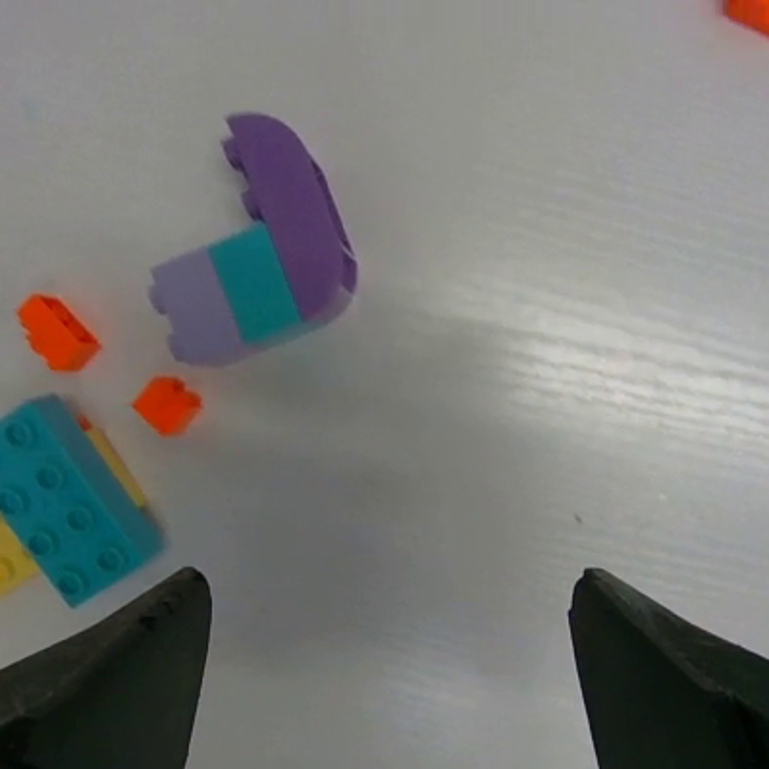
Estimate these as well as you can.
### Which half, top or bottom, does the larger orange block seen at (56, 336) occupy after the frame is given a three-quarter turn anticlockwise? Return JSON.
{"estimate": "top"}

### Would shifting the gripper to the left, as the camera sees it, shrink its sideways misalignment with the small orange brick seen at (164, 403)? Return JSON.
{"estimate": "yes"}

